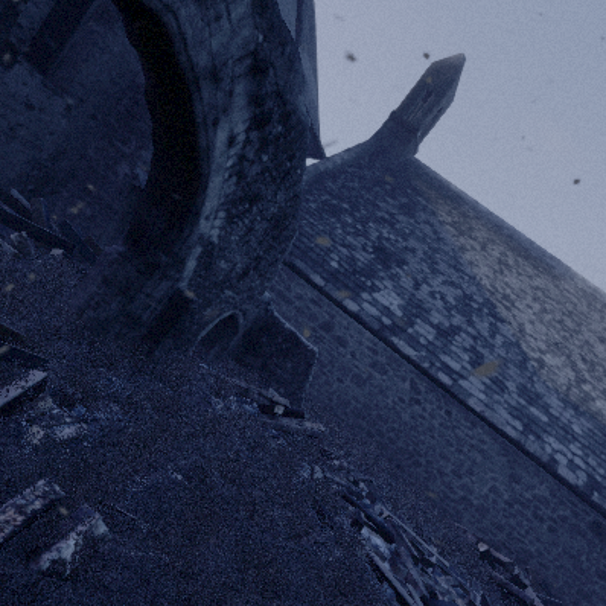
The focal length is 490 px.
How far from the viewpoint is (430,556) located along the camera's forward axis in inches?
337

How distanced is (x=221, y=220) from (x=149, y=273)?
4.15 feet

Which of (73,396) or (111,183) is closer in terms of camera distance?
(73,396)

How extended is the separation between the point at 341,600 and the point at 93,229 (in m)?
8.51

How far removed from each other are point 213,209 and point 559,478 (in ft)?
34.4

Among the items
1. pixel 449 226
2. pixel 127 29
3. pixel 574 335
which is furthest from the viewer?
pixel 449 226

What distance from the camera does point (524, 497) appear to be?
1180 cm

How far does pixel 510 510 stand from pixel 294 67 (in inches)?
440

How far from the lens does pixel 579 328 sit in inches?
628

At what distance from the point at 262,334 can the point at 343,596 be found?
6.80 m

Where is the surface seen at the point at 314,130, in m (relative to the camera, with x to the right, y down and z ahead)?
(0.41, -6.22, 18.38)

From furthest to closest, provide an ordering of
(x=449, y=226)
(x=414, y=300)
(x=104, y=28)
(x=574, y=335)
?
(x=449, y=226)
(x=574, y=335)
(x=414, y=300)
(x=104, y=28)

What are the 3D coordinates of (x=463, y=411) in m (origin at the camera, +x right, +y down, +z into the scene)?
(4.11, 2.82, 12.29)

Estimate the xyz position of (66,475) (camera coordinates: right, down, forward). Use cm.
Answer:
(-184, 135, 367)

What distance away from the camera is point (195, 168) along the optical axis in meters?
5.95

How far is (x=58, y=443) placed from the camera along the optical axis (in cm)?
404

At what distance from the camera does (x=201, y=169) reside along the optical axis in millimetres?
5960

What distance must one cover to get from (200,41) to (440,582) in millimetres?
8292

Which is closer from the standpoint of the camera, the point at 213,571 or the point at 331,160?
the point at 213,571

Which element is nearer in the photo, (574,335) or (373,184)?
(574,335)

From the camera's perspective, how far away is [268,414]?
939cm

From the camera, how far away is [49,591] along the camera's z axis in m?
2.71

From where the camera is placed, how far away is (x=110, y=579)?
9.92 feet
